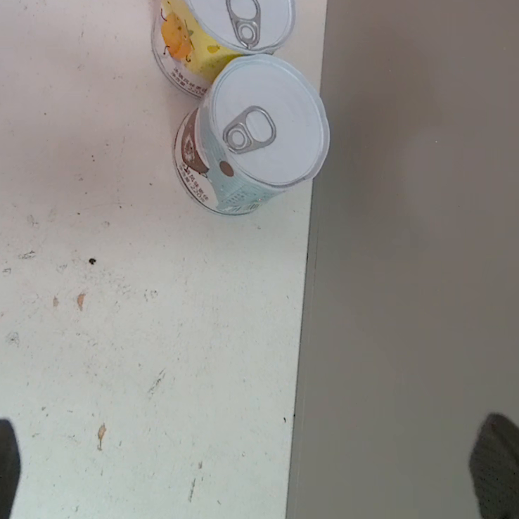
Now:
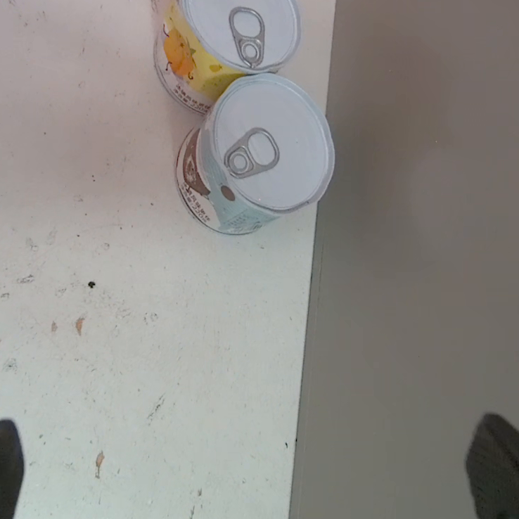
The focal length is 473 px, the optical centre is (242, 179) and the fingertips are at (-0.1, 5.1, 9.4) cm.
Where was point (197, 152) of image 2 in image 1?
[196, 131]
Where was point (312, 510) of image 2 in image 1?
[311, 482]
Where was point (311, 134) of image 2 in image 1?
[306, 113]
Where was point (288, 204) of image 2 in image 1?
[286, 180]
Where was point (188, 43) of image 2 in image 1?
[186, 25]
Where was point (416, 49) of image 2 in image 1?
[407, 33]
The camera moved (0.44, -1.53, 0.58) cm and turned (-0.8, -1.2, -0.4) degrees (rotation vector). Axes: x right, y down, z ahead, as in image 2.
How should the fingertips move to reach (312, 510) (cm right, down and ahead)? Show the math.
Same point in image 1: (311, 482)
Lens distortion: small
Without the rotation = (311, 482) rotated by (0.8, 1.2, 0.4) degrees = (318, 474)
Parallax in y = 474 − 510 = -36 px
Pixels from centre = 474 − 179 = 295 px
Depth = (focal length × move down − pixels from centre × move ahead) / parallax = (473 × (-1.53) − 295 × 0.58) / (-36) = (-723.69 − 171.1) / (-36) = -894.79 / (-36) = 24.9 cm
Right of the camera ≈ 3.7 cm
Down from the camera ≈ 16.3 cm
From the fingertips = (right, down, depth) − fingertips = (3.7, 16.3, 24.9) − (-0.1, 5.1, 9.4) = (3.8, 11.2, 15.5) cm
Between the fingers? no
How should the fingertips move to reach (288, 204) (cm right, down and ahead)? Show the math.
Same point in image 1: (286, 180)
Lens distortion: small
Without the rotation = (286, 180) rotated by (0.8, 1.2, 0.4) degrees = (296, 174)
Parallax in y = 174 − 204 = -30 px
Pixels from centre = 174 − 179 = -5 px
Depth = (focal length × move down − pixels from centre × move ahead) / parallax = (473 × (-1.53) − (-5) × 0.58) / (-30) = (-723.69 − (-2.9)) / (-30) = -720.79 / (-30) = 24.0 cm
Right of the camera = (x − centre x) × depth / focal length = (288 − 242) × 24.0 / 473 = 2.3 cm
Down from the camera = (y − centre y) × depth / focal length = (204 − 179) × 24.0 / 473 = 1.3 cm
From the fingertips = (right, down, depth) − fingertips = (2.3, 1.3, 24.0) − (-0.1, 5.1, 9.4) = (2.4, -3.8, 14.6) cm
Between the fingers? no
